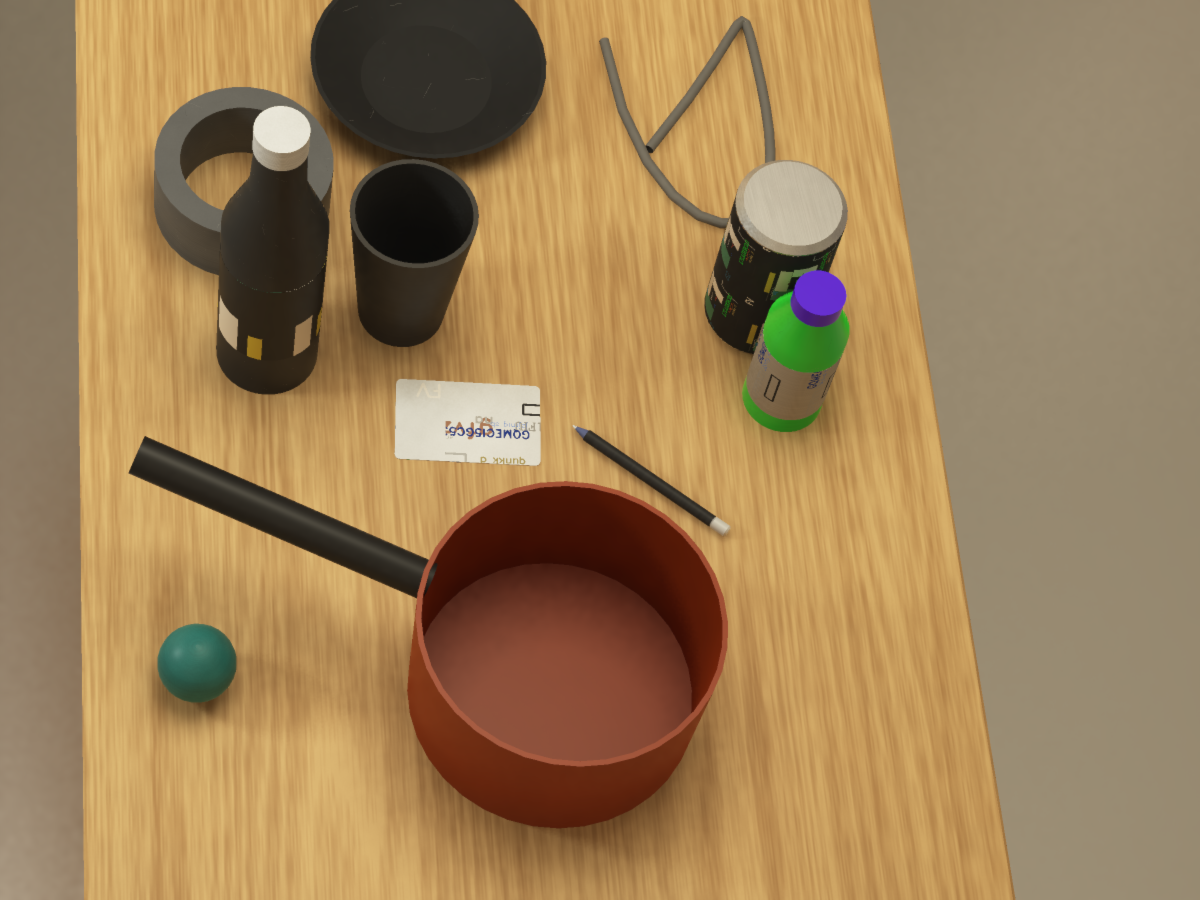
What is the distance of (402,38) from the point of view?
1.913m

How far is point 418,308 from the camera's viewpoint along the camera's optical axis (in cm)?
176.2

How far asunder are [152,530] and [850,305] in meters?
0.453

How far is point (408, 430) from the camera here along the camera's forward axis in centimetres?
178.2

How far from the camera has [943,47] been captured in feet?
9.088

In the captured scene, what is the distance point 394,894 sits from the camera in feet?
5.394

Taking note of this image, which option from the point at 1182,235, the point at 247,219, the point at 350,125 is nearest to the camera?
the point at 247,219

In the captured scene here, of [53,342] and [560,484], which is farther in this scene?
[53,342]

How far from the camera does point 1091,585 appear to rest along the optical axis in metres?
2.520

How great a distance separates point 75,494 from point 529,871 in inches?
34.98

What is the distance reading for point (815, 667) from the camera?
1.743 m

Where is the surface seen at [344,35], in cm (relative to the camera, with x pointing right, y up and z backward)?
(-16.0, 26.0, -189.6)

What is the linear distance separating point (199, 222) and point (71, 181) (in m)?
0.836

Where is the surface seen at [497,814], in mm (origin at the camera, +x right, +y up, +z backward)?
(-57, -202, -1673)

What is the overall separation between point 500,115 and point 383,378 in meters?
0.199

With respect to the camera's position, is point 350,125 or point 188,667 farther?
point 350,125

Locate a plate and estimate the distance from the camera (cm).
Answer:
(429, 72), 190.3 cm

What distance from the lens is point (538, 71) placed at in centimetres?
189.1
